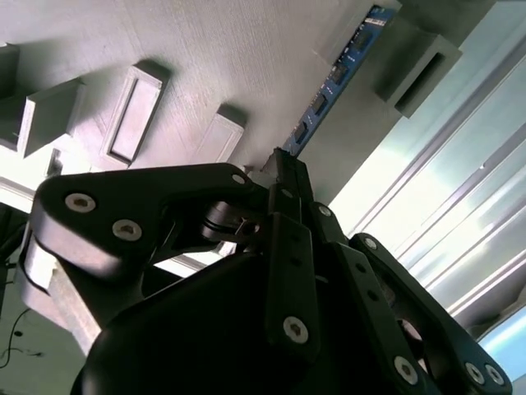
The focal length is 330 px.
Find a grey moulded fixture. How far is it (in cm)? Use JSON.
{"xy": [146, 78], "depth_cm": 16.2}
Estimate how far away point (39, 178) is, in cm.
21.3
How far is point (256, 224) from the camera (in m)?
0.11
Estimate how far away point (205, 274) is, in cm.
7.9
